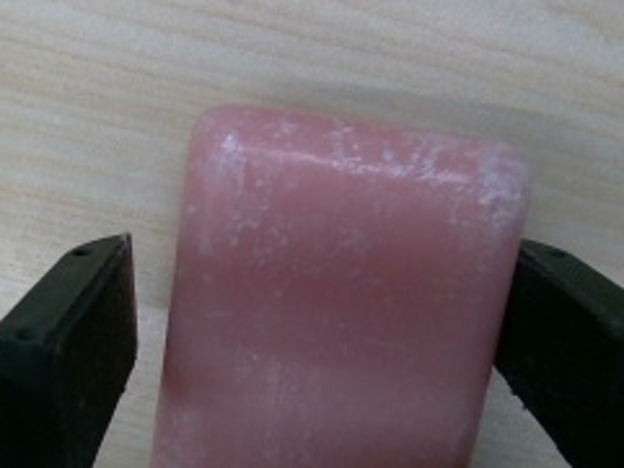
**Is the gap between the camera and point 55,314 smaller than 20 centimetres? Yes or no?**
Yes.

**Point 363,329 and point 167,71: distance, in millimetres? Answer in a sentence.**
As the crow flies, point 363,329 to point 167,71 is 65 millimetres.

